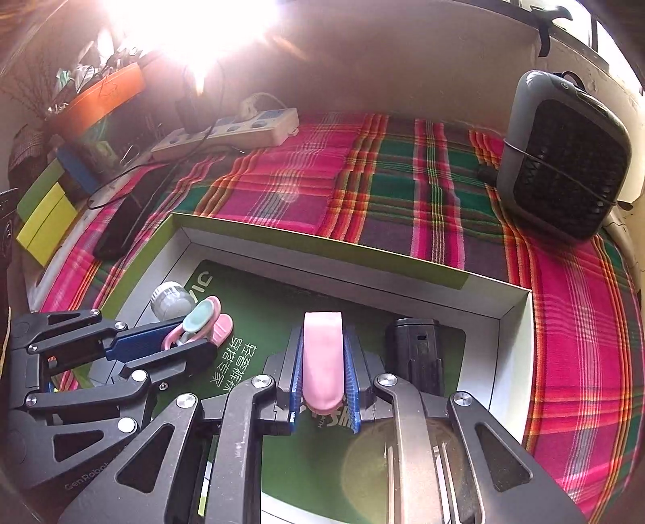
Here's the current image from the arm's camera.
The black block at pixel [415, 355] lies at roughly ninety-nine millimetres from the camera.
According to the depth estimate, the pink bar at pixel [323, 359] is one hundred two millimetres from the camera.
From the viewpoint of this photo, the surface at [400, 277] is one hundred twenty-four millimetres away.
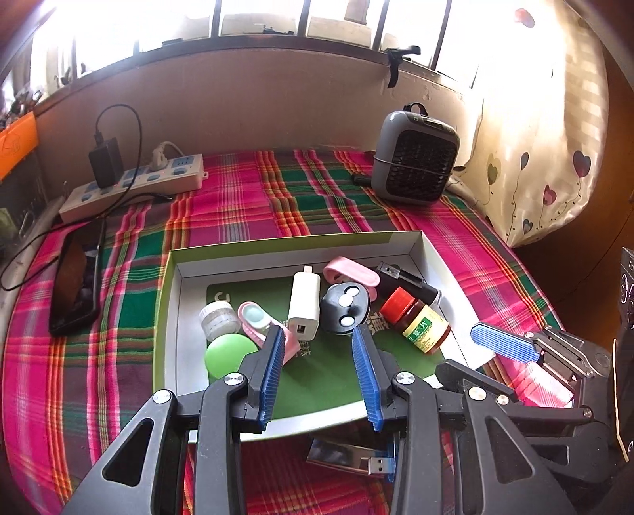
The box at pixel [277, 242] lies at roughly one hundred ninety-nine millimetres from the camera.
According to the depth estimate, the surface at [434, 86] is three hundred fifty-eight millimetres from the camera.
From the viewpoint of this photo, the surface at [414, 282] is two hundred three millimetres away.
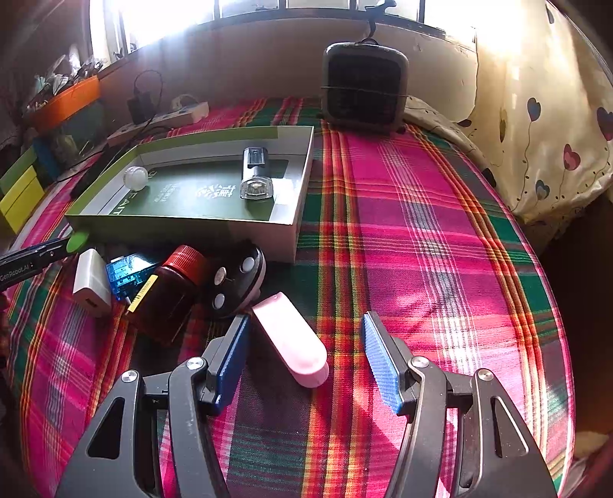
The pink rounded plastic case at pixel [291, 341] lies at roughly ninety-seven millimetres from the camera.
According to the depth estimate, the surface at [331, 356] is one hundred fourteen millimetres from the camera.
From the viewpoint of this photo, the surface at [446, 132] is three hundred eight millimetres away.
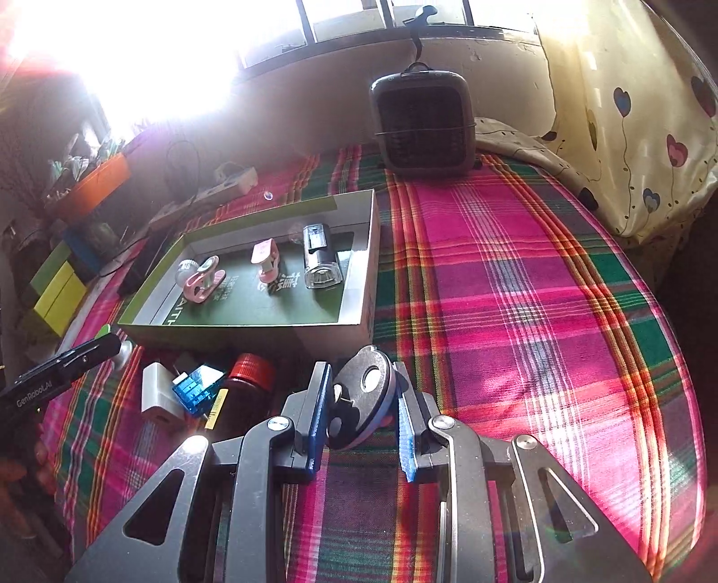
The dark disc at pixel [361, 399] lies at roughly one hundred two millimetres from the camera.
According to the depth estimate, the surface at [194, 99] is three hundred seventy-four millimetres from the camera.
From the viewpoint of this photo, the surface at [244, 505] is forty-six millimetres away.
